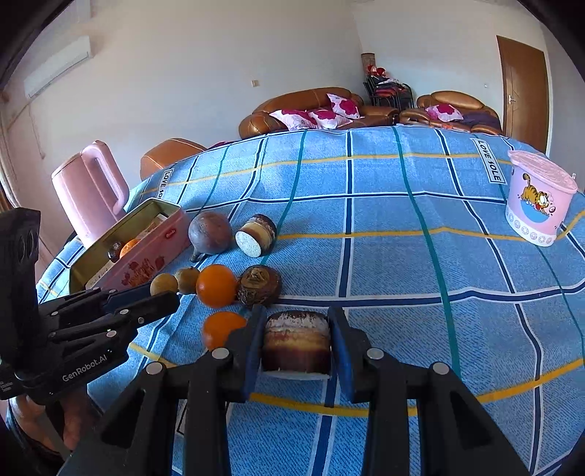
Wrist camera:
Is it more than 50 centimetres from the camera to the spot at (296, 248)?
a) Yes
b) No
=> b
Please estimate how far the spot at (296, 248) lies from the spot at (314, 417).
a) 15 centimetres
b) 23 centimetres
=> a
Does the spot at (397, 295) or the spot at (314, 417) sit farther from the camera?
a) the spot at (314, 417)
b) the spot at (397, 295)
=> b
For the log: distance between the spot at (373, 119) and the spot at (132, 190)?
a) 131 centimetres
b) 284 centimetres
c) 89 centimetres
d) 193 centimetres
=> b
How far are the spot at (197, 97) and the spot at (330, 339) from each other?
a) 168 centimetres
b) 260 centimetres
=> b
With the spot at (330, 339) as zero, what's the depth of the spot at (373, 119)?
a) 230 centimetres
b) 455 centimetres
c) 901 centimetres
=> a
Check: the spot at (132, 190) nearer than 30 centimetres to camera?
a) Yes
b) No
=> b
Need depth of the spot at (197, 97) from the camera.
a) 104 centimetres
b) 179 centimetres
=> b
